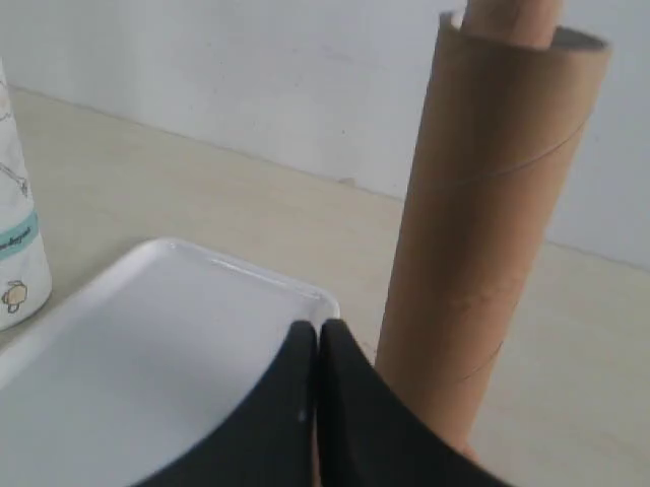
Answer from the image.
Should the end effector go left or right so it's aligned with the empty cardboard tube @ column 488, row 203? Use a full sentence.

The empty cardboard tube @ column 488, row 203 is positioned to the gripper's right.

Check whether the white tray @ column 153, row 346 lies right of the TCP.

no

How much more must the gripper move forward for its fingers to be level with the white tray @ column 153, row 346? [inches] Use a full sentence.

Ignoring sideways offset, the white tray @ column 153, row 346 is ahead of the fingertips along the tool axis by 8.3 inches.

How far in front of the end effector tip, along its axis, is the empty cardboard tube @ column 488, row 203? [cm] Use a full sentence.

Only counting the approach direction, the empty cardboard tube @ column 488, row 203 is forward of the fingertip plane by 4.5 centimeters.

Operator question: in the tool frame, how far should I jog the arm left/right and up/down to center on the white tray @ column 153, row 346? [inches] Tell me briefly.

Go 4.7 inches to the left and 5.5 inches down.

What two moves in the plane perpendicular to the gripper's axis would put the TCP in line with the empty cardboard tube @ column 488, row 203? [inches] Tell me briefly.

Shift 2.0 inches to the right and 0.9 inches up.

